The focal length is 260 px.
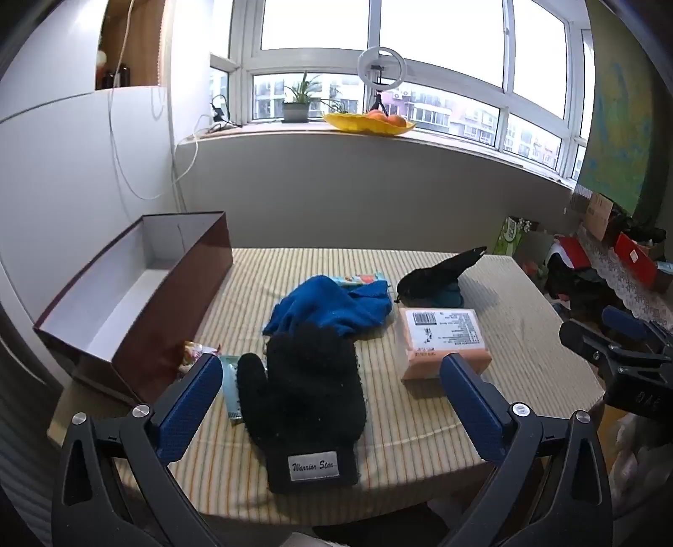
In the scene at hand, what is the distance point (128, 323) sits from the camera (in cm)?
30.1

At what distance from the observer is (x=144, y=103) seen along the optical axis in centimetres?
41.4

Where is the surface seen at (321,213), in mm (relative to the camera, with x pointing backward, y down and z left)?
(-760, -199, 28)

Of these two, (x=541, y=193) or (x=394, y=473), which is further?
(x=541, y=193)

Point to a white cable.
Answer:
(124, 178)

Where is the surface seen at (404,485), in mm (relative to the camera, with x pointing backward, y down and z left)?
(-176, 191, -68)

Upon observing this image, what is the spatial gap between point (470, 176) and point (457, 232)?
0.20 m

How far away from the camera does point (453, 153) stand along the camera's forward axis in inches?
25.60

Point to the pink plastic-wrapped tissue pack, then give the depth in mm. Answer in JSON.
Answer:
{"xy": [444, 341], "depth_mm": 264}

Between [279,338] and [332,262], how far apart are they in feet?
0.71

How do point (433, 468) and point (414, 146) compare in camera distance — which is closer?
point (433, 468)

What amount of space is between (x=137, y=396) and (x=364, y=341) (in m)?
0.27

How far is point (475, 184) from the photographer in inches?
27.72

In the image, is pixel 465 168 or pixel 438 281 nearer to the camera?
pixel 438 281

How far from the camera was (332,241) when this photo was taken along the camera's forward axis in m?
0.82

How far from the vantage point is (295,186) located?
70.8 cm

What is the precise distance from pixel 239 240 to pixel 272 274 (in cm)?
44.2

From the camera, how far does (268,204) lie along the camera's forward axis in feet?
2.41

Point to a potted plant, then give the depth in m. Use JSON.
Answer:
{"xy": [296, 103], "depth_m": 1.068}

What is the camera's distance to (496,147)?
126.1 centimetres
